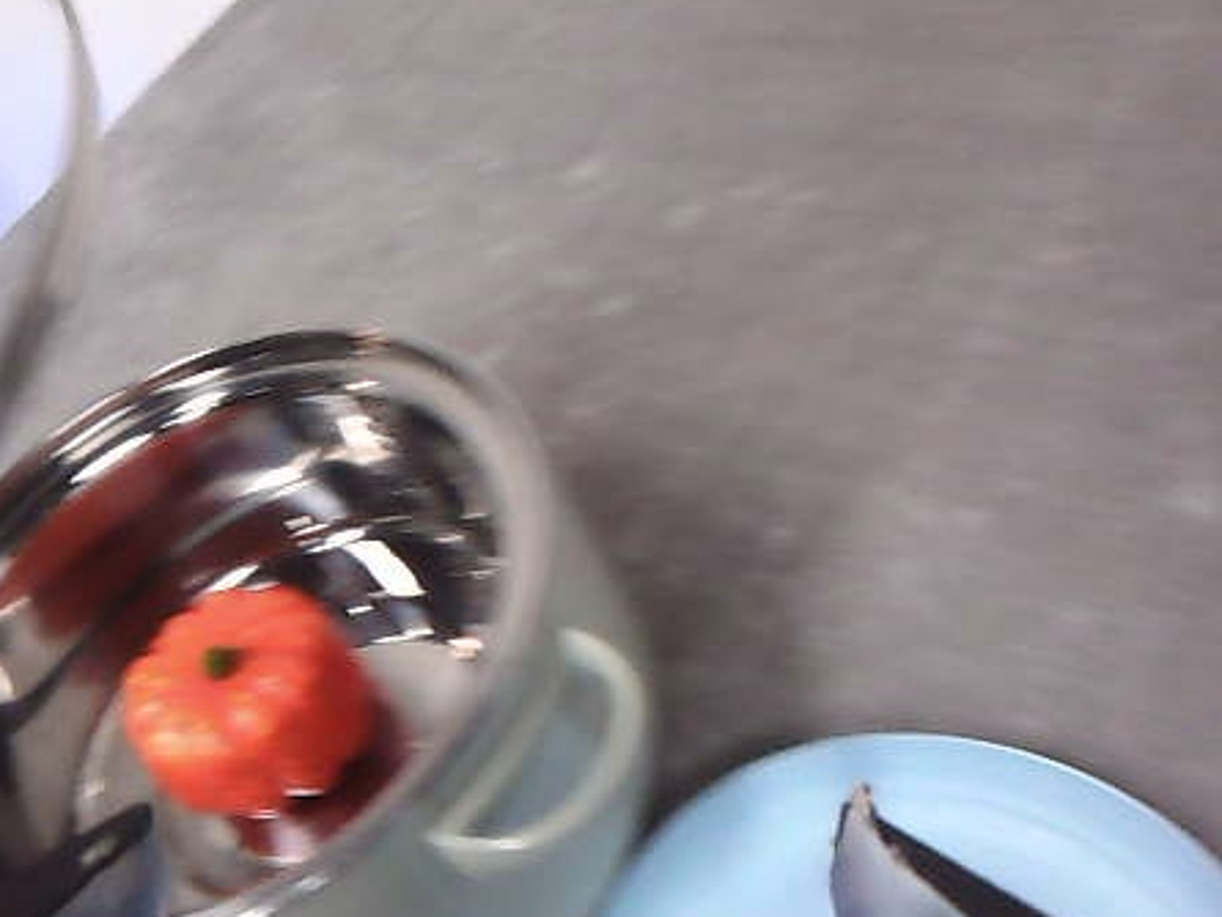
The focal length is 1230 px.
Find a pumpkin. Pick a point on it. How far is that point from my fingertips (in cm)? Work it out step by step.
Where the fingertips would meet: at (498, 836), depth ≈ 13.4 cm
Pumpkin: at (245, 701), depth ≈ 38.8 cm
Forward = object depth - fingertip depth = 38.8 - 13.4 = 25.4 cm
Right of the fingertips ≈ -7.9 cm
Down from the fingertips ≈ 0.7 cm
Straight-line distance = √(forward² + right² + down²) = √(25.4² + (-7.9)² + 0.7²) = 26.6 cm
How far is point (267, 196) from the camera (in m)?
0.782
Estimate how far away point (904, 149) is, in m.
0.593
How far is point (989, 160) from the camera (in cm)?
56.6
